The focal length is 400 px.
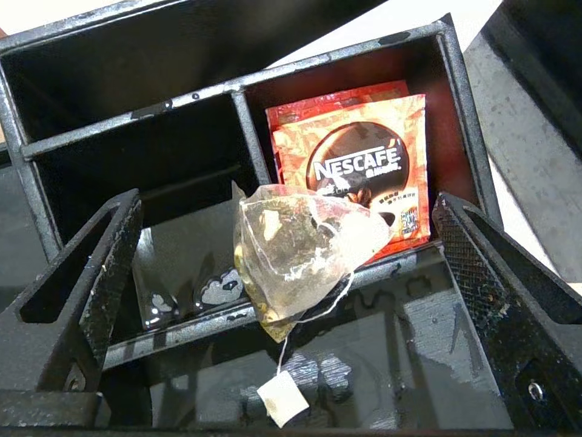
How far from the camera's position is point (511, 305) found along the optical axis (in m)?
0.084

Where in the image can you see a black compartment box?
(14, 115)

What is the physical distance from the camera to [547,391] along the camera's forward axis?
0.073 meters

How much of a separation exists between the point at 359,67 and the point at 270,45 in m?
0.043

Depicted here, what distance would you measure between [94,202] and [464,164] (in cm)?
15.6

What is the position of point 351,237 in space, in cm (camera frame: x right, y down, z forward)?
(2.0, 0.6, 13.3)

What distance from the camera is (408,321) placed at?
0.205m

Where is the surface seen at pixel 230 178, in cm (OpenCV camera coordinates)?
(-3.2, -2.1, 20.5)

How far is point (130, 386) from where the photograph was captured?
0.182 m

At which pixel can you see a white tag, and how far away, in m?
(284, 397), 0.193 m

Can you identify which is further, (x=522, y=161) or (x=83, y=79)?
(x=522, y=161)

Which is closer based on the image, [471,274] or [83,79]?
[471,274]

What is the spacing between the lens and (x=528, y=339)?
0.256ft

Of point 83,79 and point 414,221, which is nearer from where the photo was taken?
point 83,79

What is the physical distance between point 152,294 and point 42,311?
12.1cm

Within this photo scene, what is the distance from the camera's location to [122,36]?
0.451 feet

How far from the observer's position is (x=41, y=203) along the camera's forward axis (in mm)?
132

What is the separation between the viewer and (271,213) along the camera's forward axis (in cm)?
12.4

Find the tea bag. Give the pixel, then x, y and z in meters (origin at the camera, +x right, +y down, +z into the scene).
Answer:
(299,249), at (0.002, 0.010, 0.126)

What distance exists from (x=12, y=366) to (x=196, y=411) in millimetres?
149
